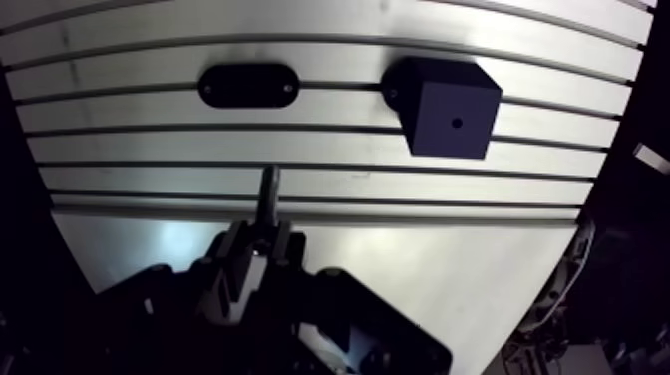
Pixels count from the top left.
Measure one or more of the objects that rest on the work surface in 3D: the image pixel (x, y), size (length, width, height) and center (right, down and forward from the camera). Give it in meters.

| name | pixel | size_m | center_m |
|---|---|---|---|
| black block with hole | [448, 109] | [0.096, 0.077, 0.071] | [0.096, -0.082, 0.349] |
| black oval plate | [251, 85] | [0.102, 0.040, 0.021] | [-0.086, -0.103, 0.365] |

